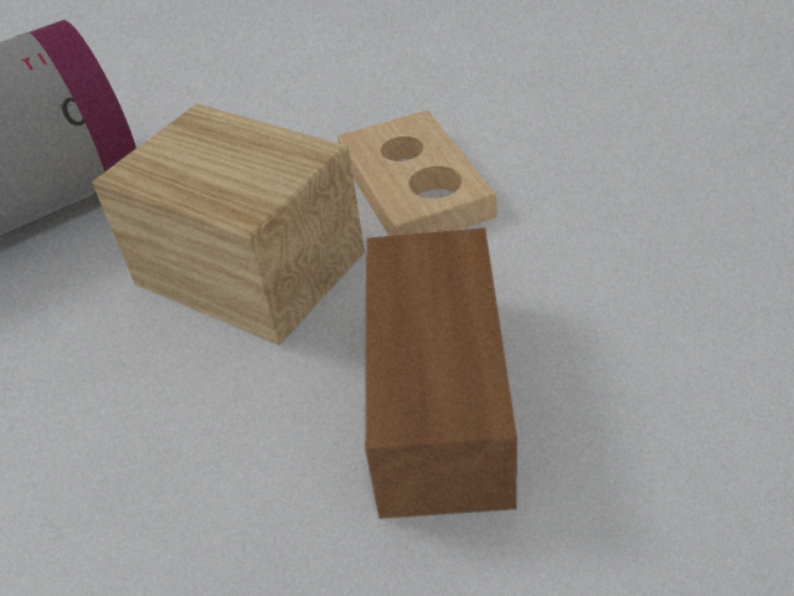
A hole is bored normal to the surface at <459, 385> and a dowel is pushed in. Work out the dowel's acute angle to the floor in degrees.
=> 90
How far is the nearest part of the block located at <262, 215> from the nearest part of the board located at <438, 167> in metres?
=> 0.012
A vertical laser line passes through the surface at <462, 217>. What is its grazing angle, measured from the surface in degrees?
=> 0
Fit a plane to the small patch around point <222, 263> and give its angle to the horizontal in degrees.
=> 90
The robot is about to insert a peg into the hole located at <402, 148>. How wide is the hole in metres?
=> 0.018
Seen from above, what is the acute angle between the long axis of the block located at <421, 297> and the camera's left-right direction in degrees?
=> 89
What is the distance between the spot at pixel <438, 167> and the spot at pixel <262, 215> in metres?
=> 0.098
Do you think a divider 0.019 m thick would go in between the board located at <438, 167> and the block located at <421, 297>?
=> Yes
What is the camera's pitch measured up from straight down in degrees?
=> 46
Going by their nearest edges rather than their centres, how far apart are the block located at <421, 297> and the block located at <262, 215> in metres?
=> 0.021
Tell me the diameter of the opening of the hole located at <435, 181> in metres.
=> 0.021
